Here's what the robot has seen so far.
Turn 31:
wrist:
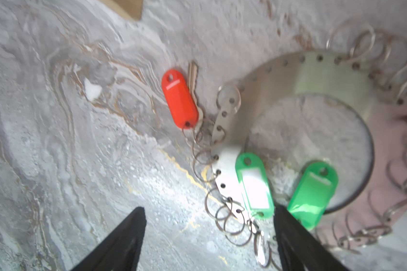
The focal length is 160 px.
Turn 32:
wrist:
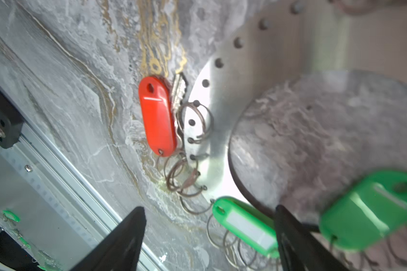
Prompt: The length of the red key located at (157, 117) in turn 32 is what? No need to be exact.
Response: roughly 5cm

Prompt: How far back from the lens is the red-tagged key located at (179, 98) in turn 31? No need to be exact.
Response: roughly 13cm

